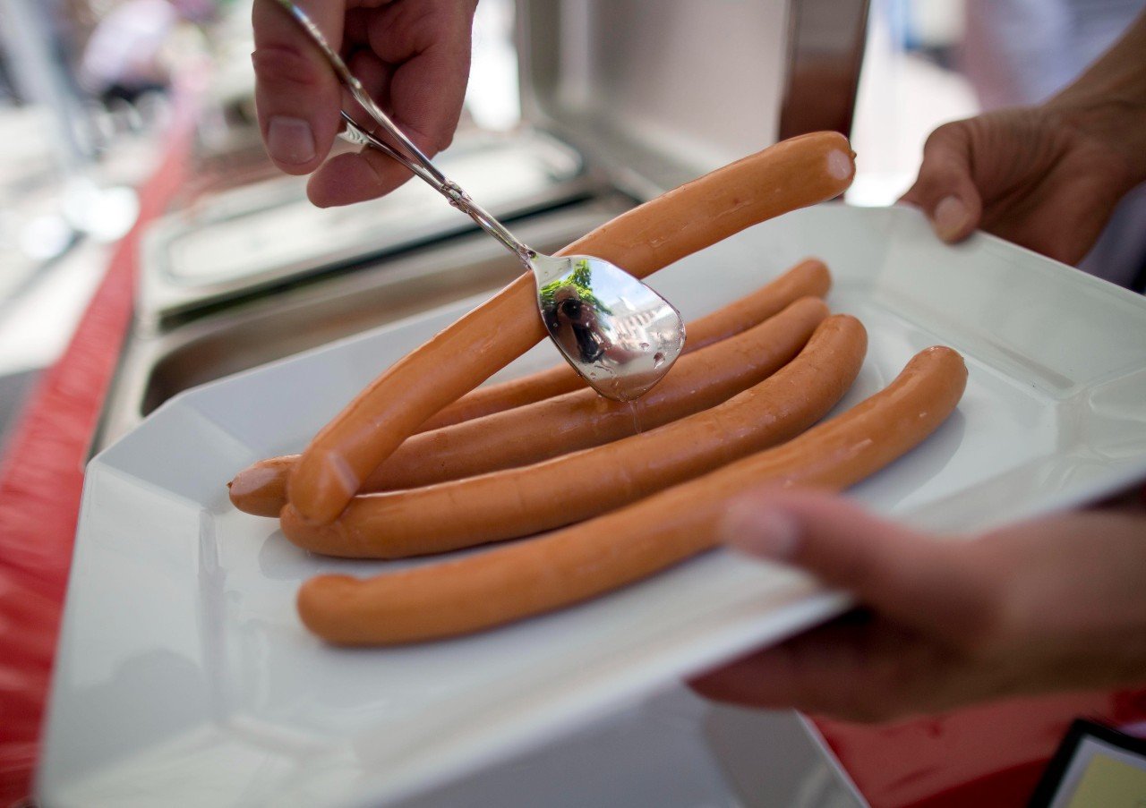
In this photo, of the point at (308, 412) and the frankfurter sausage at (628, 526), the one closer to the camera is the frankfurter sausage at (628, 526).
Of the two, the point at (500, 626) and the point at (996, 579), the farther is the point at (500, 626).
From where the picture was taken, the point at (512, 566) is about 21 cm away.
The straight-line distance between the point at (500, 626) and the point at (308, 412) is 14 cm.
